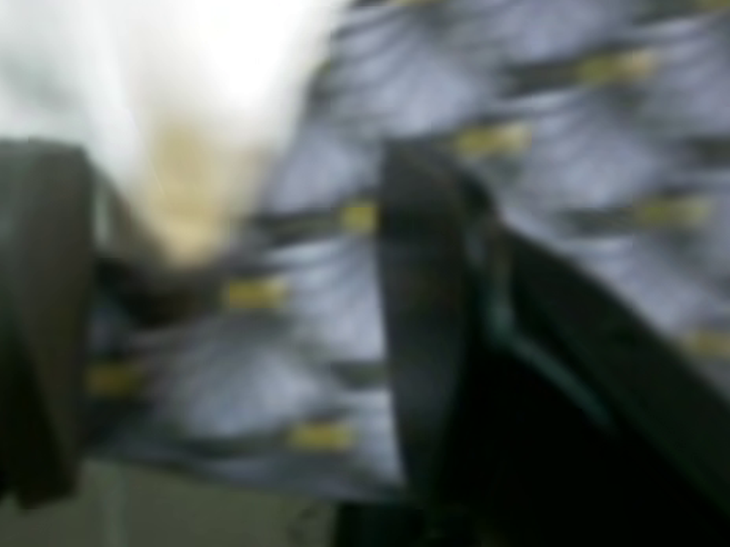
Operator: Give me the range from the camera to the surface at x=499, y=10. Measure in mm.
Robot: 153 millimetres.
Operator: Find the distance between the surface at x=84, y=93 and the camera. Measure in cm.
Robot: 12.3 centimetres.
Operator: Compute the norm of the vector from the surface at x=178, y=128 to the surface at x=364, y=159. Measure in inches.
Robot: 1.4 inches.
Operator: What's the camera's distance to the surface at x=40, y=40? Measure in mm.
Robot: 120 millimetres.
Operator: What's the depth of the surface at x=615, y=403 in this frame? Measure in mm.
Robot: 74 millimetres.
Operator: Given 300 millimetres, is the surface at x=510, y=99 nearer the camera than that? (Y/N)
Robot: Y.
